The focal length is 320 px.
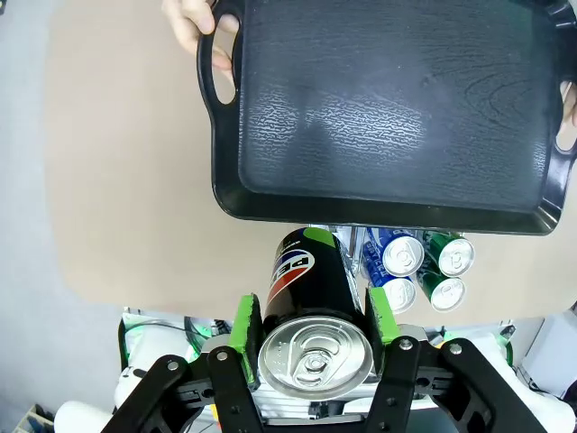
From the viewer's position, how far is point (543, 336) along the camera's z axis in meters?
1.620

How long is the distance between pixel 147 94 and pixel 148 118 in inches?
1.56

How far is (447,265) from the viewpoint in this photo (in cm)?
38.0

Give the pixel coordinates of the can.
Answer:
(312, 288)

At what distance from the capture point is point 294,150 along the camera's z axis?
12.55 inches

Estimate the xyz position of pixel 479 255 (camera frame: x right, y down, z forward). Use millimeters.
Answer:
(336, 44, 527)

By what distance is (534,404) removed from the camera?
1.611ft

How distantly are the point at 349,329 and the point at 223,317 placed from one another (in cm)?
48.4

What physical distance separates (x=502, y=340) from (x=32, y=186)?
2.119 m

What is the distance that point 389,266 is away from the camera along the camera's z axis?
381mm

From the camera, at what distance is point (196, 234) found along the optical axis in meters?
0.524

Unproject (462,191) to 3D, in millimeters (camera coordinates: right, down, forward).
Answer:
(186, -44, 327)

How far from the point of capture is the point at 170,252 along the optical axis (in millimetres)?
535

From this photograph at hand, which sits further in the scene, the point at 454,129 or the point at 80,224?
the point at 80,224

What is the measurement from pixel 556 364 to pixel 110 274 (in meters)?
2.327

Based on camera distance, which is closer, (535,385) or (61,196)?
(61,196)

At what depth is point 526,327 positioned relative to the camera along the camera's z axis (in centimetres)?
164.8

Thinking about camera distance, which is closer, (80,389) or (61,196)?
(61,196)
